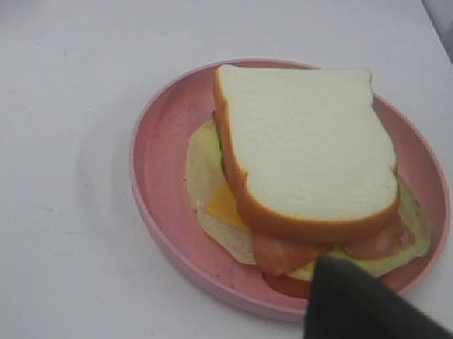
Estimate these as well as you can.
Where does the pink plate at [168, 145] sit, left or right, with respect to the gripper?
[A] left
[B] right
B
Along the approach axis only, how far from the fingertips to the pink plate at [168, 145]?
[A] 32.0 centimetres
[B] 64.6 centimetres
A
